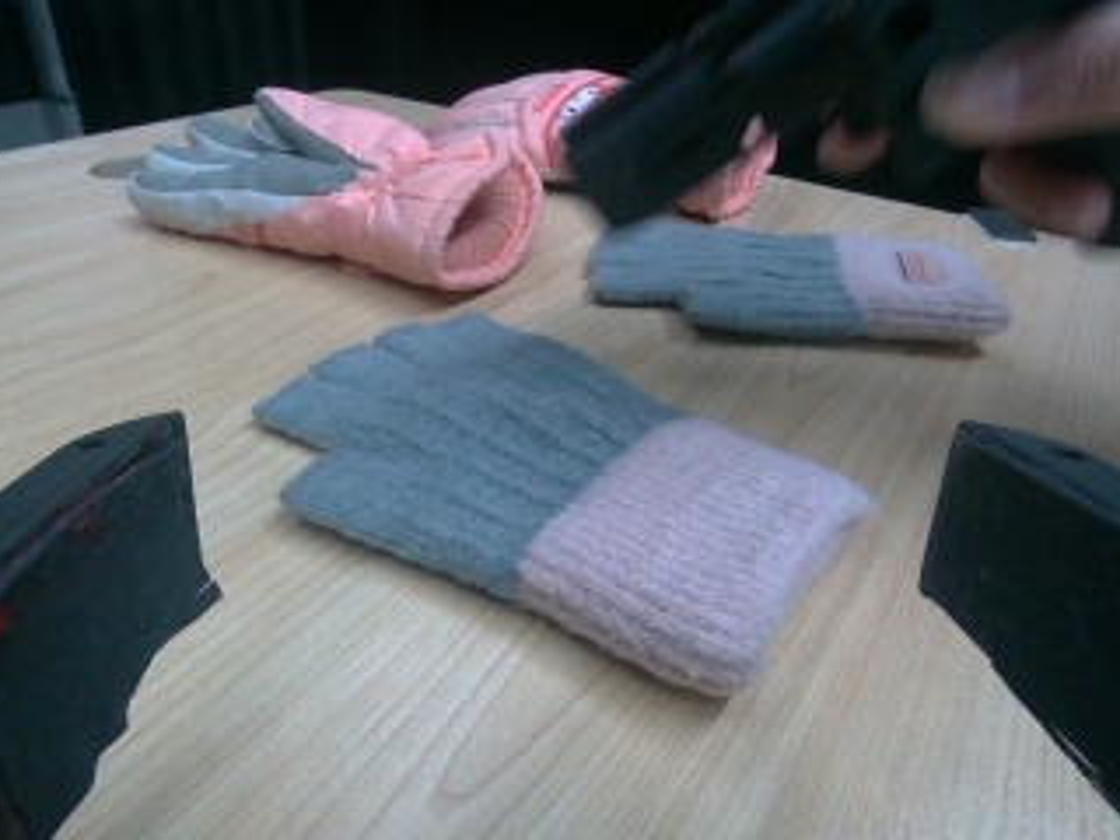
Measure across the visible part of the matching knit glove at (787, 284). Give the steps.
Real size ≈ 15.6 cm
Opposite edges: (592, 269), (1007, 301)
Apparent size = sqrt((1007 - 592)^2 + (301 - 269)^2) = 416 px
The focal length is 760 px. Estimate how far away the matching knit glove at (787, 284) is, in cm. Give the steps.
Distance from the camera = focal length * real size / apparent size = 760 * 15.6 / 416 = 28.5 cm
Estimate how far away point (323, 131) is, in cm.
35.2
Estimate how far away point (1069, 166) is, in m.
0.19
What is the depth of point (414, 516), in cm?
18.1
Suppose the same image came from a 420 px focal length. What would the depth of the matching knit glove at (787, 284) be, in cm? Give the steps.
Distance from the camera = focal length * real size / apparent size = 420 * 15.6 / 416 = 15.8 cm
